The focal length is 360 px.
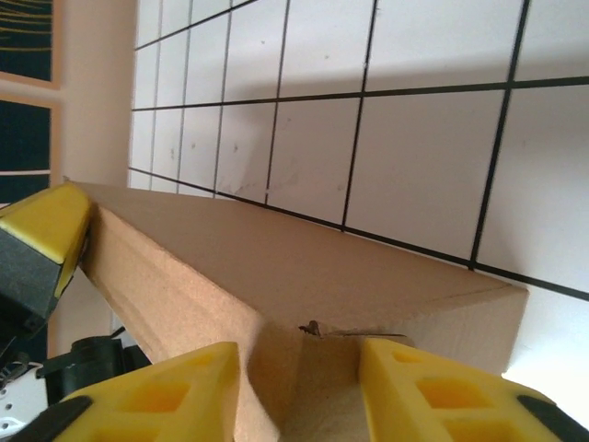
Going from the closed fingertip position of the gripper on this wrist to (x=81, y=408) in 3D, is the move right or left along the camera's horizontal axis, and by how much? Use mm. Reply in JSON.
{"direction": "left", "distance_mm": 38}

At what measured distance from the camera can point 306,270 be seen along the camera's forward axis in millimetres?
147

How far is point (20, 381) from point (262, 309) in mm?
430

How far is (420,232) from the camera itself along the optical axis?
0.770 feet

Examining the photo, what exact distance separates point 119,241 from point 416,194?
178mm

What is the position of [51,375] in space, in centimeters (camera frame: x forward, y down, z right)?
(39.4, 16.5, -26.5)

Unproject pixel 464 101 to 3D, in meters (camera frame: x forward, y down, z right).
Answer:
(0.211, -0.072, 0.100)

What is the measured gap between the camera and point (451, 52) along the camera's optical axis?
21.6 centimetres

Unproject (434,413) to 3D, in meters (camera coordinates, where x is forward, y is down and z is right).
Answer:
(0.058, 0.030, 0.023)

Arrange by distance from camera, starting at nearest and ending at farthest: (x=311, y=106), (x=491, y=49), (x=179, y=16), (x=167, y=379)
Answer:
1. (x=167, y=379)
2. (x=491, y=49)
3. (x=311, y=106)
4. (x=179, y=16)

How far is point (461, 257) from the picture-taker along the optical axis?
8.46 inches

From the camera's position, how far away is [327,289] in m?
0.125

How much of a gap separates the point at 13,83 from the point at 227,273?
0.651m

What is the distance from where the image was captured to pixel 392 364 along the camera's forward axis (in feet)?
0.245

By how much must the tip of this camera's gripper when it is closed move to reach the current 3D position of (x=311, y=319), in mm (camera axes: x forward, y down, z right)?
(2, -10, 2)

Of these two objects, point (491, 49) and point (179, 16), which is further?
point (179, 16)

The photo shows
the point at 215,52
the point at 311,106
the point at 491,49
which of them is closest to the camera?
the point at 491,49

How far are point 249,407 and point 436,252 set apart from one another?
0.548ft

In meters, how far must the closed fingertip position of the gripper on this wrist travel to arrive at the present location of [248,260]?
0.062

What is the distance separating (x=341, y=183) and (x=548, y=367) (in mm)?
172

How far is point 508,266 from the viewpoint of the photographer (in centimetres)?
19.6

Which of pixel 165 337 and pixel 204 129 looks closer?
pixel 165 337

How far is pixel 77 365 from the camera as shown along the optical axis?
403 mm

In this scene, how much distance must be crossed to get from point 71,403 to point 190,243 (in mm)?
99

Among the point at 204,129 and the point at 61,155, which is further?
the point at 61,155

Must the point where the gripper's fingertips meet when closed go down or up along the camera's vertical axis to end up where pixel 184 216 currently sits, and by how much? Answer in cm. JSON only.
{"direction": "up", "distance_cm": 3.9}

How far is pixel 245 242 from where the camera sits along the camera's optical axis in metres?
0.181
